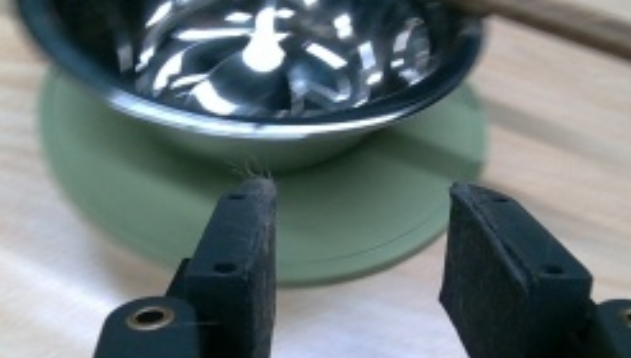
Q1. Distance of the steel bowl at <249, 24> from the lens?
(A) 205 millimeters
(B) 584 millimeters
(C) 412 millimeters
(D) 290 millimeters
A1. A

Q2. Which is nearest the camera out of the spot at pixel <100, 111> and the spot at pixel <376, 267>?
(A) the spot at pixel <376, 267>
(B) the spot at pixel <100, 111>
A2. A

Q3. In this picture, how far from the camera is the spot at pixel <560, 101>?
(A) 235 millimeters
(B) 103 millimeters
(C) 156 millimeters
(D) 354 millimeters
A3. A

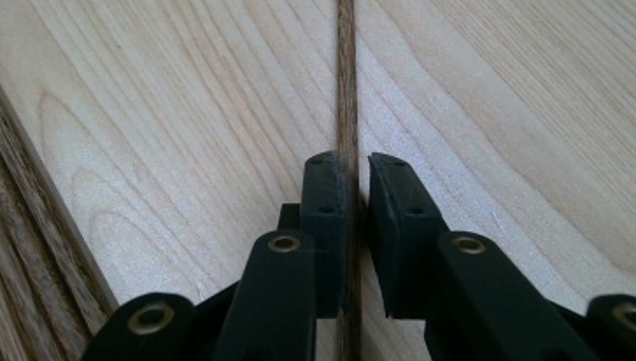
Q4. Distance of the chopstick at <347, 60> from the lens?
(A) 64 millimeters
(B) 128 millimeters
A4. B

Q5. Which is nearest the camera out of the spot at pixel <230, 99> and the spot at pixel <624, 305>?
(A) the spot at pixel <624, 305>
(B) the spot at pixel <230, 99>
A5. A

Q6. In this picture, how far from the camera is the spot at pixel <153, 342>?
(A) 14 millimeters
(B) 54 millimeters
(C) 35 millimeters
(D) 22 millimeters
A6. B

